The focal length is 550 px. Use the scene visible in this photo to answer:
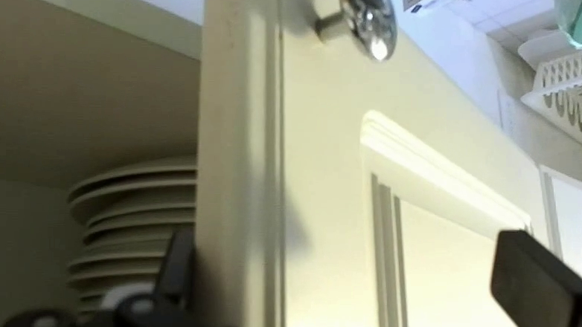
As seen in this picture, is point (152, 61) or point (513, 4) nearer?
point (152, 61)

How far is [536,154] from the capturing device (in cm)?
125.4

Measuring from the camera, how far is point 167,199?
0.348 m

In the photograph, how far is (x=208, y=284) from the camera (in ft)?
0.457

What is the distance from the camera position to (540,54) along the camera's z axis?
123.2cm

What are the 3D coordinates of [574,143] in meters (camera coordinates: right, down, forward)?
(0.698, -0.047, 1.422)

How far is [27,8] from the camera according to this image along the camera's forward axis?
0.211 metres

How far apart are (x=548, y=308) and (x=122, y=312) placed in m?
0.101

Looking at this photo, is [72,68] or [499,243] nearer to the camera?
[499,243]

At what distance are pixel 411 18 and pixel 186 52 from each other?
806mm

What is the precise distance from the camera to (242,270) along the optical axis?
0.451 ft

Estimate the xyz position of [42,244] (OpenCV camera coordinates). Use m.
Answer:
(-0.205, 0.067, 0.432)

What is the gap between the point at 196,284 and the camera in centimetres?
14.1

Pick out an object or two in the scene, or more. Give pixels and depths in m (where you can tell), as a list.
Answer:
- cream door [326,162]
- shiny knob [368,13]
- plates [132,237]: 0.351 m

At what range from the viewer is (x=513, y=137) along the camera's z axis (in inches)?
46.66

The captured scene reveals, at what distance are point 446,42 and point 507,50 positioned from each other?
25.9 cm

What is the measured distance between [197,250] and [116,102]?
17.1cm

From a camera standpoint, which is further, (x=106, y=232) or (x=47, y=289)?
(x=47, y=289)
